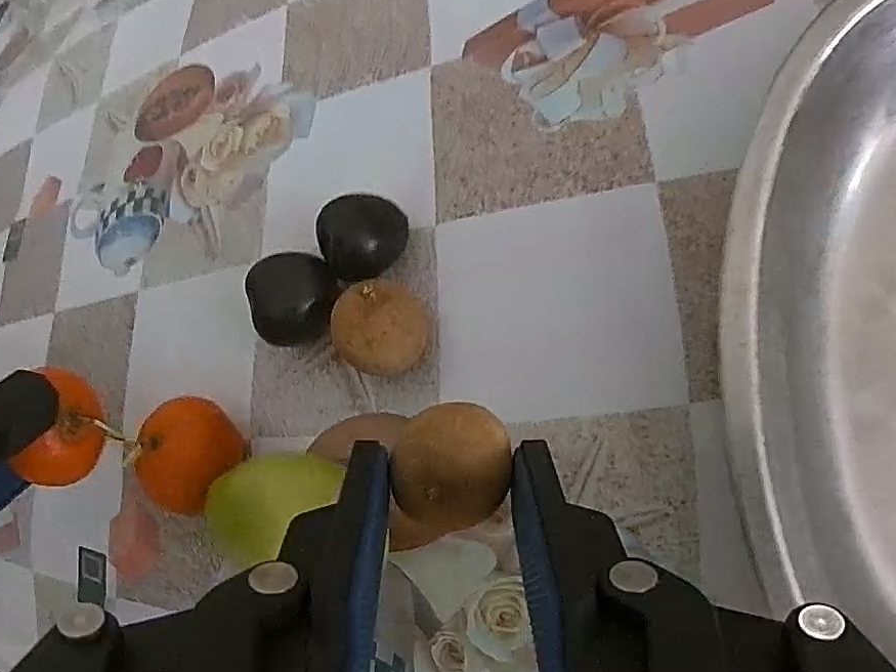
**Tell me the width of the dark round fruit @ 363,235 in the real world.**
roughly 26mm

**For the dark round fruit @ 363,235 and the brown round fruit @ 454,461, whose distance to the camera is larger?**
The dark round fruit is farther.

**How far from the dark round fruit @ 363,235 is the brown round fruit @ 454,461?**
I get 79mm.

